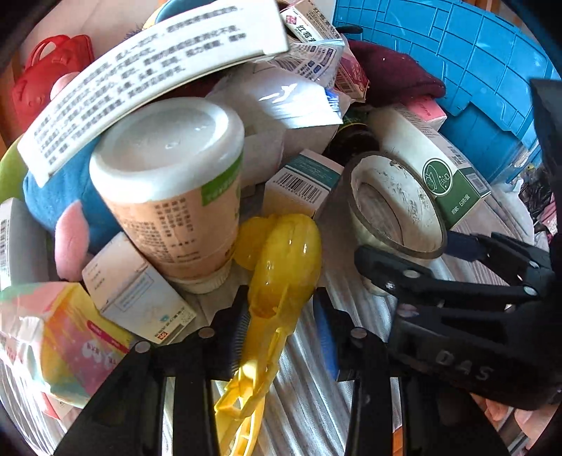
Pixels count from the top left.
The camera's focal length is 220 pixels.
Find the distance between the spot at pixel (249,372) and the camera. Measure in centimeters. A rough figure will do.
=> The depth is 9 cm.
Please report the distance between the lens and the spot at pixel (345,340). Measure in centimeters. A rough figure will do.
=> I'd estimate 8 cm.
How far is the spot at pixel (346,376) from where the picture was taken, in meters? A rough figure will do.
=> The depth is 0.07 m.
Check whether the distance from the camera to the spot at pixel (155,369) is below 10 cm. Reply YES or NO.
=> YES
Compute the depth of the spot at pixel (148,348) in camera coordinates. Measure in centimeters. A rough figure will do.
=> Depth: 7 cm.
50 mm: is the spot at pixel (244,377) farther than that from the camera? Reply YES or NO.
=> YES
